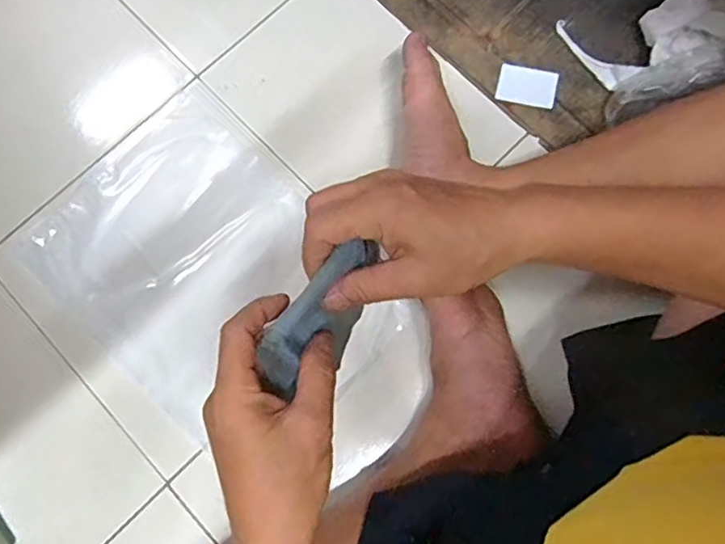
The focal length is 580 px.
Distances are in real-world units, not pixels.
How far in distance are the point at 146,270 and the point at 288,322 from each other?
31.7cm

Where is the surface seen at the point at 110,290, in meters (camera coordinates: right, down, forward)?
(-0.257, 0.019, 0.570)

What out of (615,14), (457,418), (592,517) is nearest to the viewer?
(592,517)

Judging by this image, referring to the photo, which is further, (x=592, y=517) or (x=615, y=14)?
(x=615, y=14)

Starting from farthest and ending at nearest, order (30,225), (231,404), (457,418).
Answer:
(30,225)
(457,418)
(231,404)

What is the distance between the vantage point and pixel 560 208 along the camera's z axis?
0.33 meters

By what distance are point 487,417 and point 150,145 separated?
0.43 m

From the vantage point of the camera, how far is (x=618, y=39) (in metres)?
0.64

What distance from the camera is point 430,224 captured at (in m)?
0.32

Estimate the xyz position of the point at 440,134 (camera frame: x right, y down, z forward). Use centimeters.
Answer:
(7.0, -12.8, 54.1)

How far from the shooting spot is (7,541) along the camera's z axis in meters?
0.52

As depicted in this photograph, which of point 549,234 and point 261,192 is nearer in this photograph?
point 549,234

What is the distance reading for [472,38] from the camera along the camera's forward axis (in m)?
0.65

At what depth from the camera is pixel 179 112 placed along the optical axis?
0.61 meters

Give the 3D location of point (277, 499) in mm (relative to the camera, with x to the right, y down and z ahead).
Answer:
(-44, 114, 296)

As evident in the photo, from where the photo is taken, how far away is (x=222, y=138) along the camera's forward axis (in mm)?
610

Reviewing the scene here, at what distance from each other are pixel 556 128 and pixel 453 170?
0.568ft

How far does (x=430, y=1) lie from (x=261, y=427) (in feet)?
1.75

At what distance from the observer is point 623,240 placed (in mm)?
327

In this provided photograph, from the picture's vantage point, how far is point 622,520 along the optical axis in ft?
1.21

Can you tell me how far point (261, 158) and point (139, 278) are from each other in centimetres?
17.9

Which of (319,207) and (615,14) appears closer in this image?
(319,207)

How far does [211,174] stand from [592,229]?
16.05 inches
